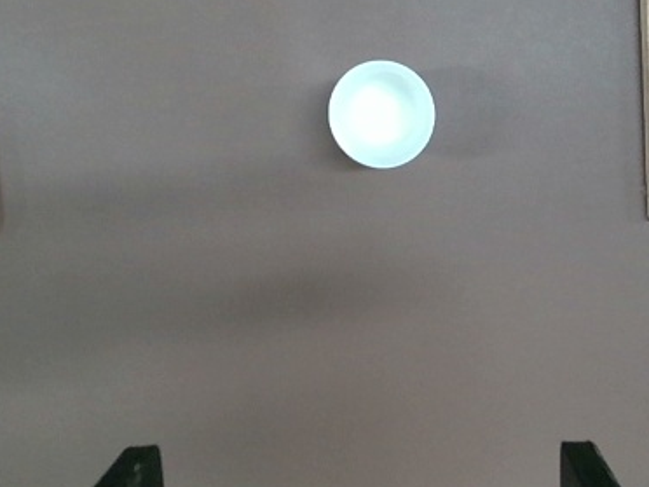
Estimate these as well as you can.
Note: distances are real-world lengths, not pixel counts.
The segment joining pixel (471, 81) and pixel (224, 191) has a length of 23 centimeters.
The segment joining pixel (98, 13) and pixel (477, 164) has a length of 34 centimeters.
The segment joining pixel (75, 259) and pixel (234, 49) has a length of 23 centimeters.
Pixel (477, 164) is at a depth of 56 centimeters.
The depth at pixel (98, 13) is 57 centimeters.
